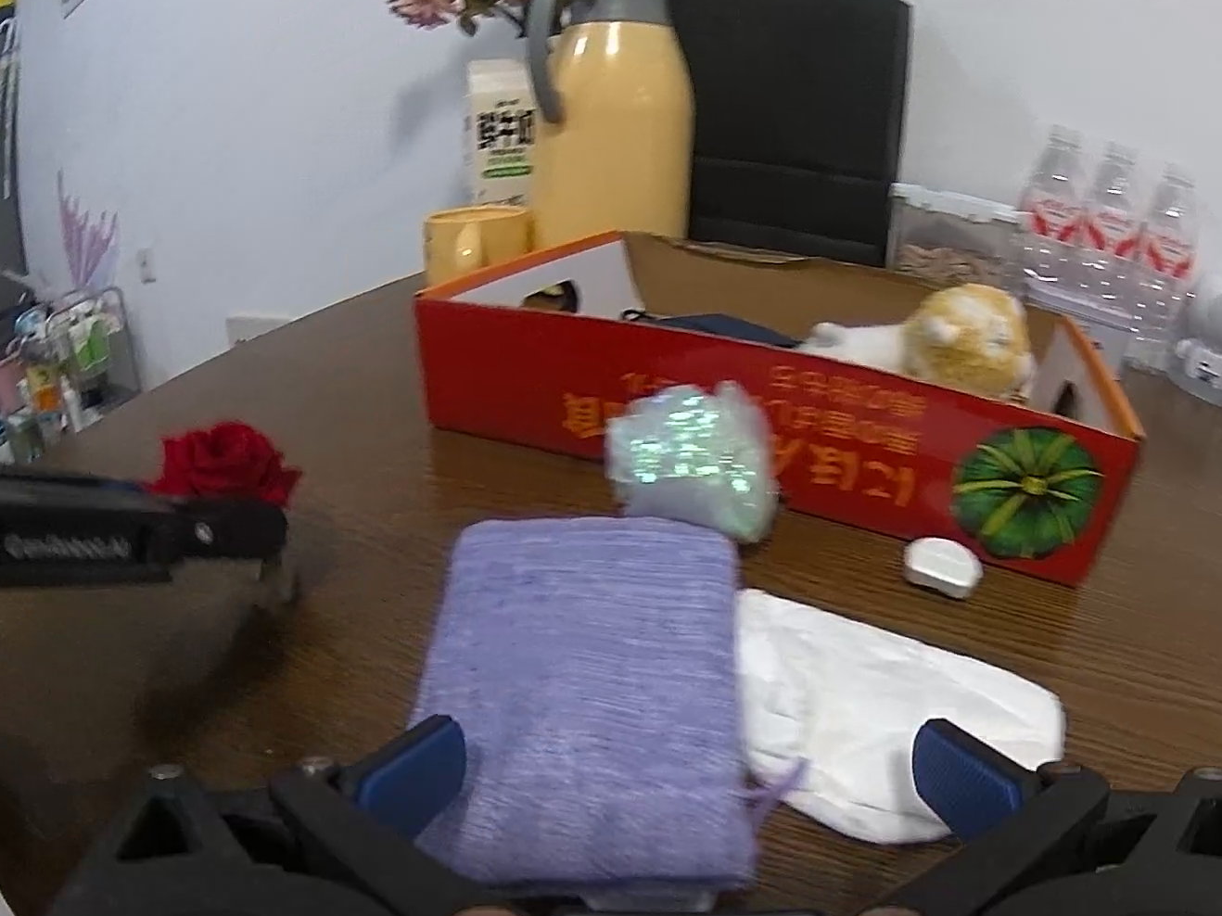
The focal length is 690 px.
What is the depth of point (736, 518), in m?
0.237
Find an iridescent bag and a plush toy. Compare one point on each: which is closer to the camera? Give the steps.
Iridescent bag: at (690, 462), depth ~ 23.0 cm
Plush toy: at (968, 341), depth ~ 27.3 cm
Compare the depths: 23.0 < 27.3
Answer: iridescent bag
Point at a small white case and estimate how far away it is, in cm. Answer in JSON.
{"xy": [943, 565], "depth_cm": 24.5}
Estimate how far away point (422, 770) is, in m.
0.109
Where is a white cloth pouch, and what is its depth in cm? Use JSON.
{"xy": [893, 707], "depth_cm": 18.6}
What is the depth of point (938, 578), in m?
0.241
